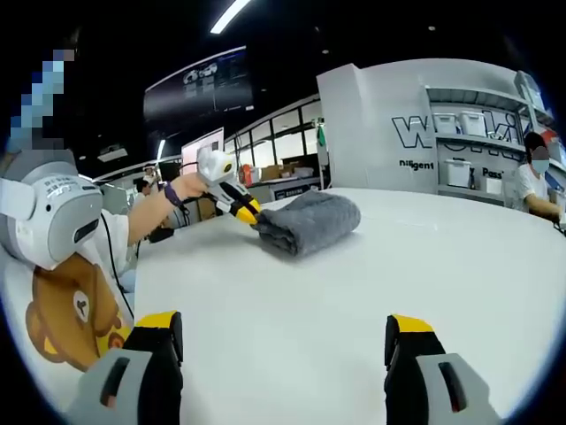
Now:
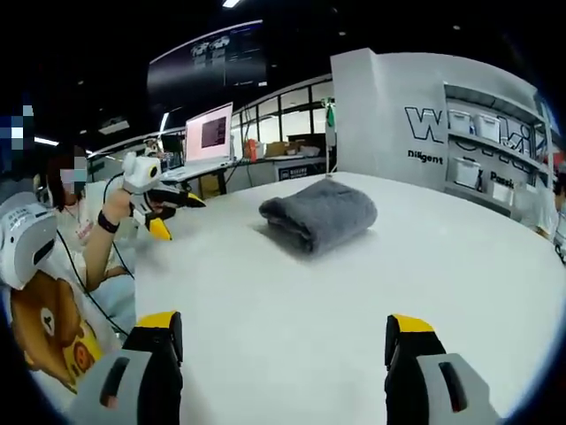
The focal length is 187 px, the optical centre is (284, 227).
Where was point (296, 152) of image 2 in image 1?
[291, 174]
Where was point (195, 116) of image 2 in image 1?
[189, 142]
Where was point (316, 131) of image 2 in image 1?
[308, 152]
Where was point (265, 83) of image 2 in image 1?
[252, 107]
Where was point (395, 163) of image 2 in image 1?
[388, 175]
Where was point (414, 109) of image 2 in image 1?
[401, 118]
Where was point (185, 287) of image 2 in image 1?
[181, 290]
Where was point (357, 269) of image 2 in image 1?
[342, 265]
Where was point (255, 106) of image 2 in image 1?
[248, 132]
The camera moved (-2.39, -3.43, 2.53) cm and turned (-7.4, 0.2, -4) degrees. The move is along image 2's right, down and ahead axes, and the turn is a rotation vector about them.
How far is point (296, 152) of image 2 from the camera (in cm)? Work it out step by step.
Same point in image 1: (291, 174)
Lens distortion: small
Corrected for the turn = (291, 174) rotated by (7.4, -0.2, 4) degrees = (295, 147)
Shift in y = 147 - 152 = -5 px, too small to triangulate
Estimated depth ~ 287.5 cm
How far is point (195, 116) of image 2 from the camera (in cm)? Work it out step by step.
Same point in image 1: (189, 142)
Lens distortion: too large to triangulate
Estimated depth ~ 70.1 cm
